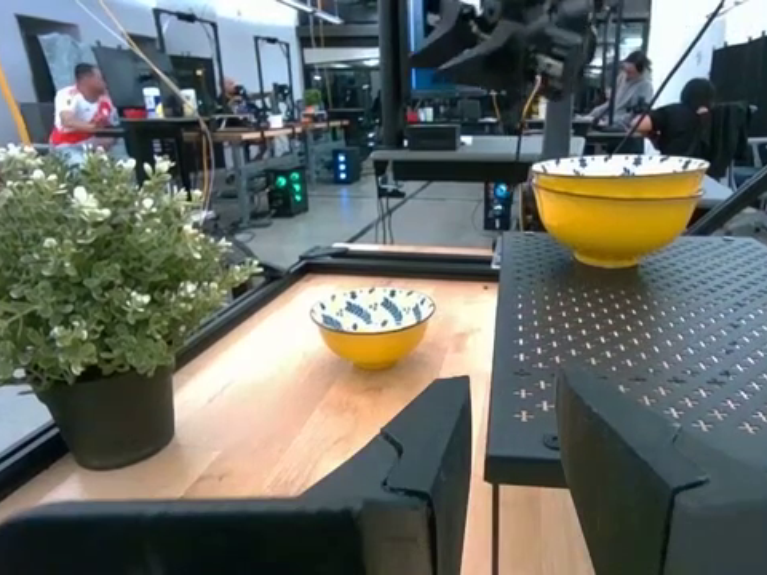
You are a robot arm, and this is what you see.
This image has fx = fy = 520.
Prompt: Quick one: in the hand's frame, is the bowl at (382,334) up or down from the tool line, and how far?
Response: 14.0 centimeters down

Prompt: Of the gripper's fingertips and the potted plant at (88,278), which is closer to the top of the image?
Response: the potted plant at (88,278)

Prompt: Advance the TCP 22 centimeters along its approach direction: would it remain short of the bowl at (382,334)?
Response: yes

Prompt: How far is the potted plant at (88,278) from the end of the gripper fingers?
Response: 28.4 centimeters

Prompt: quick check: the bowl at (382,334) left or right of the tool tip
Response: left

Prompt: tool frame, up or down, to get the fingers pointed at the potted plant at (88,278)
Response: down

